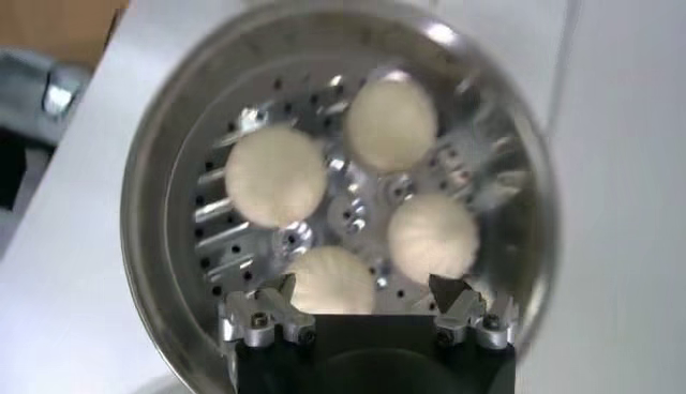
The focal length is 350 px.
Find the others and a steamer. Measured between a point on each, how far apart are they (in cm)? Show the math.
Others: pixel (274, 175), depth ≈ 24.7 cm
Steamer: pixel (150, 215), depth ≈ 22.8 cm
Gap across the image ≈ 8.3 cm
Depth gap = 24.7 − 22.8 = 1.9 cm
Distance = √(gap across the image² + depth gap²) = √(8.3² + 1.9²) = 8.5 cm
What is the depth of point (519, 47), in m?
0.55
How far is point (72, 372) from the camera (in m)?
0.36
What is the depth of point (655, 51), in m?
0.49
